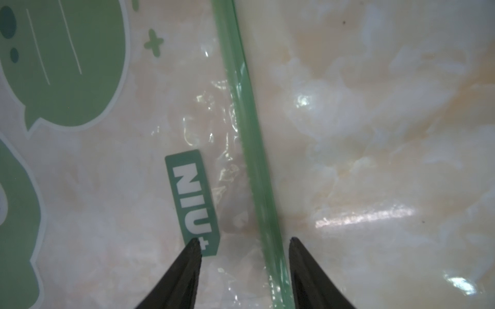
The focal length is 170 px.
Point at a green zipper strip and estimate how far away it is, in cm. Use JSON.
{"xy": [241, 89], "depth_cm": 9.5}
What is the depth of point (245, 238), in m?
0.106
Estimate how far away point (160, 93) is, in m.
0.103
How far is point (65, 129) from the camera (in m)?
0.116
